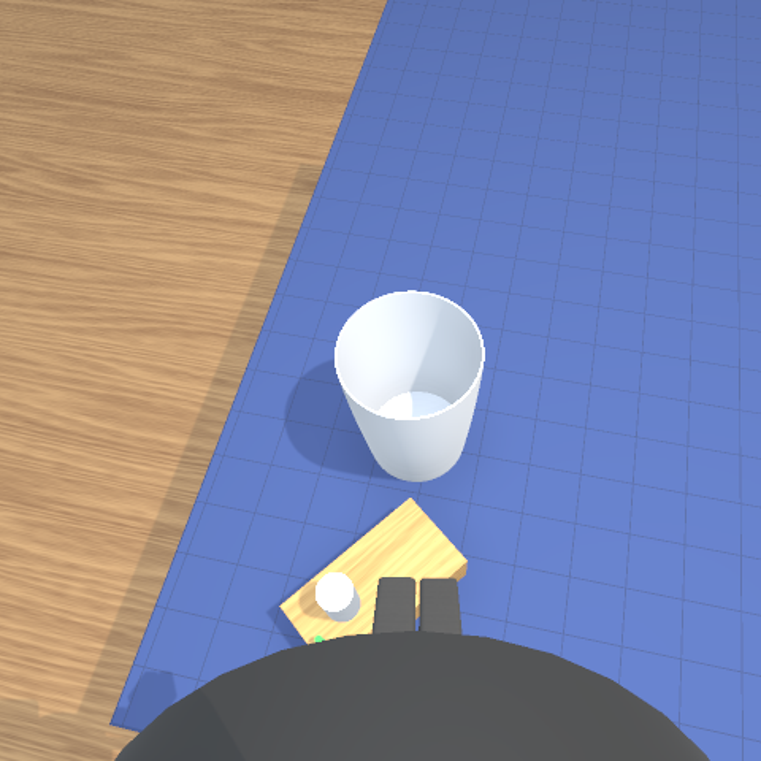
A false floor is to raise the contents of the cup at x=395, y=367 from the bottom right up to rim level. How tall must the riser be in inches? 5.1 inches
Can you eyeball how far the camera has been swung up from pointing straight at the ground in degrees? 29 deg
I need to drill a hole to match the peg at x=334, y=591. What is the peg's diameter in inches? 1.0 inches
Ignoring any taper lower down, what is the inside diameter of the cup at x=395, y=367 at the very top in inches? 3.8 inches
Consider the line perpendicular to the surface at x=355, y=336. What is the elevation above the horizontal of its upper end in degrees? 2 deg
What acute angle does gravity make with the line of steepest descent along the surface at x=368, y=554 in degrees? 90 deg
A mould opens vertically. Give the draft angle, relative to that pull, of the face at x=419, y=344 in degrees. 4 deg
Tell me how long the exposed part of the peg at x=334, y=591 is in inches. 1.6 inches
